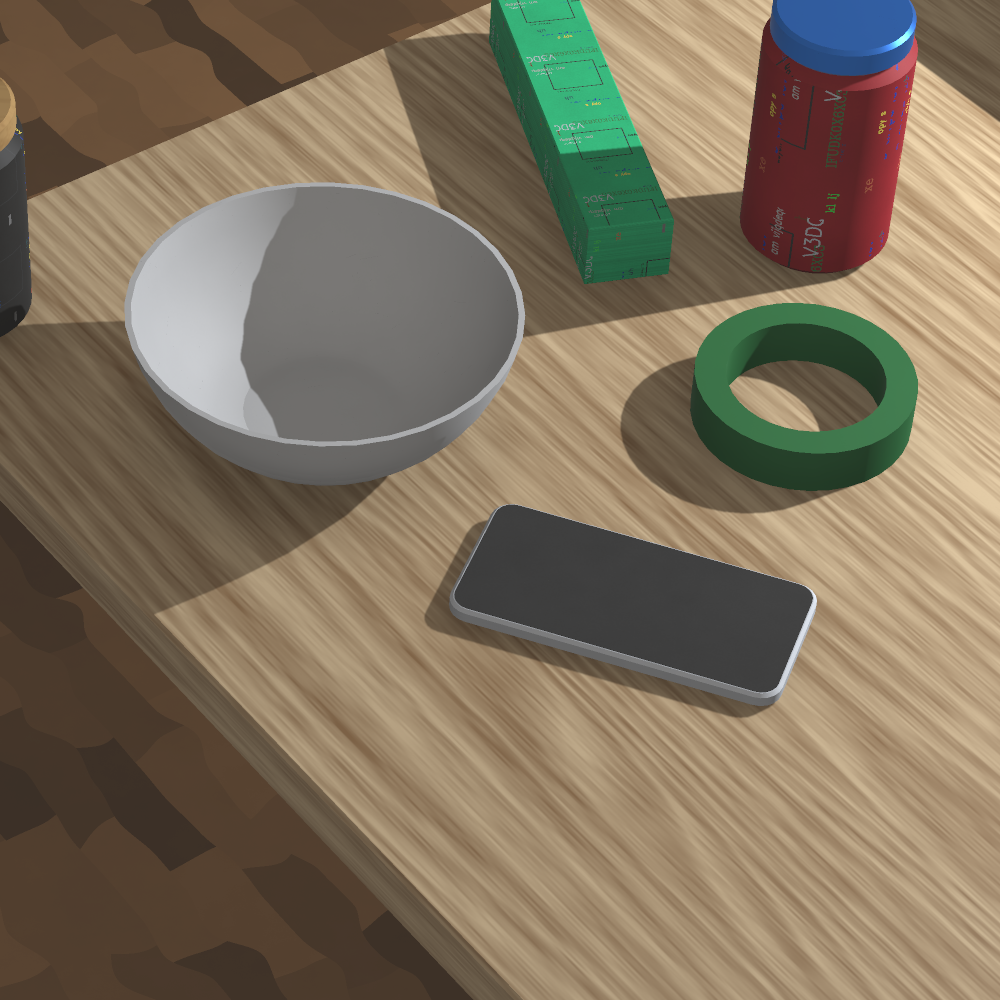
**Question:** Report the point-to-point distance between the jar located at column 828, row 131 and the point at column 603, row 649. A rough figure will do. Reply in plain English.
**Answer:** The point at column 603, row 649 lies at a distance from the jar located at column 828, row 131 of about 0.3 meters.

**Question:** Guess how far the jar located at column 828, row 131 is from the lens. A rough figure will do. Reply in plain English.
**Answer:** The range from the camera to the jar located at column 828, row 131 is 1.7 meters.

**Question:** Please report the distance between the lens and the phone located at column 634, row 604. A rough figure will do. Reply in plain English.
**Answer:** The distance between the lens and the phone located at column 634, row 604 is 1.6 meters.

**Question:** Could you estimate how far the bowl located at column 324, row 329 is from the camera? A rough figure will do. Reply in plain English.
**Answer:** Seen from the camera, the bowl located at column 324, row 329 lies at a depth of 1.7 meters.

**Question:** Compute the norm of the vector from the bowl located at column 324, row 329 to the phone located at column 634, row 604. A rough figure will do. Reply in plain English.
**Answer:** In the real scene, the bowl located at column 324, row 329 and the phone located at column 634, row 604 are separated by 0.2 meters, point to point.

